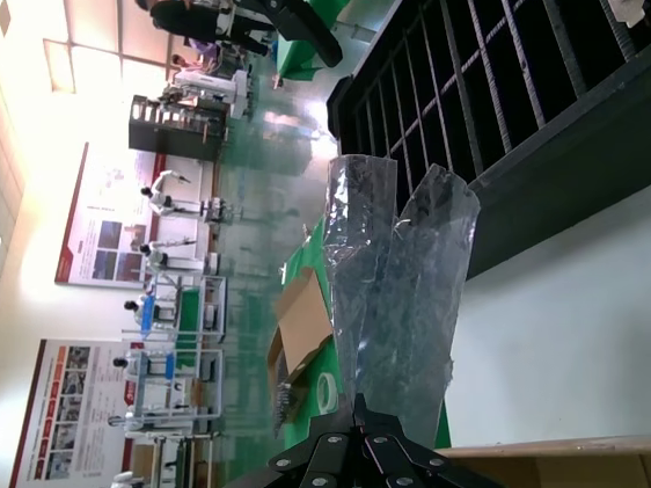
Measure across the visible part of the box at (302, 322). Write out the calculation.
Actual span ≈ 30.7 cm
Edge pixels: (294, 382), (310, 268)
Apparent span = sqrt((310 - 294)^2 + (382 - 268)^2) = 115 px
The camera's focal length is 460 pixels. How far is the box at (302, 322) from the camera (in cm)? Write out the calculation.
Depth = focal length * actual span / apparent span = 460 * 30.7 / 115 = 122.8 cm
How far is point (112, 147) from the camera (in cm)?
803.8
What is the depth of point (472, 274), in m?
0.602
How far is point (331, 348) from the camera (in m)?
1.081
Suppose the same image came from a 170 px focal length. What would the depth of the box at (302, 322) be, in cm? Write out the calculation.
Depth = focal length * actual span / apparent span = 170 * 30.7 / 115 = 45.4 cm
